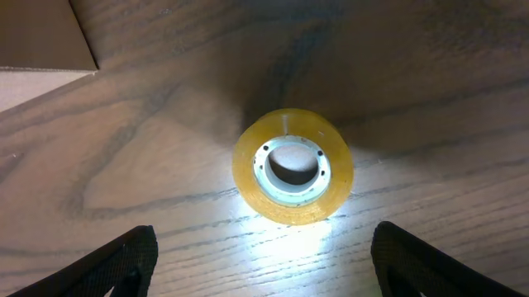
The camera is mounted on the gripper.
Should you shift left or right to be lined up with the yellow tape roll at (293,165)?
[1] right
[2] left
1
how far in front of the tool tip is the yellow tape roll at (293,165), along the approach
[1] 0.101 m
[2] 0.196 m
[3] 0.027 m
[4] 0.052 m
4
